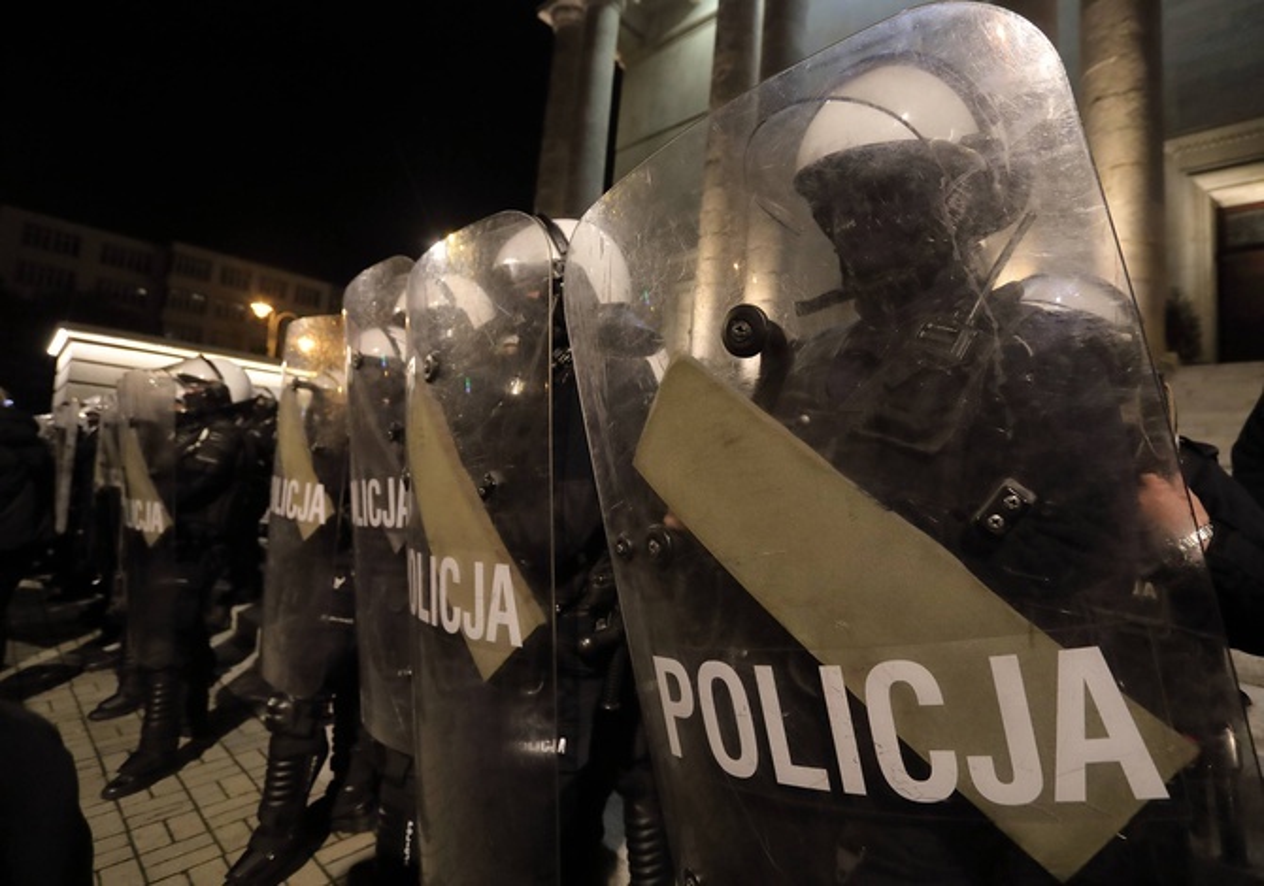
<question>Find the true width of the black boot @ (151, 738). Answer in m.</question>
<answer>Approximately 0.13 metres</answer>
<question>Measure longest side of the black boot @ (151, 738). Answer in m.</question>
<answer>Approximately 0.41 metres</answer>
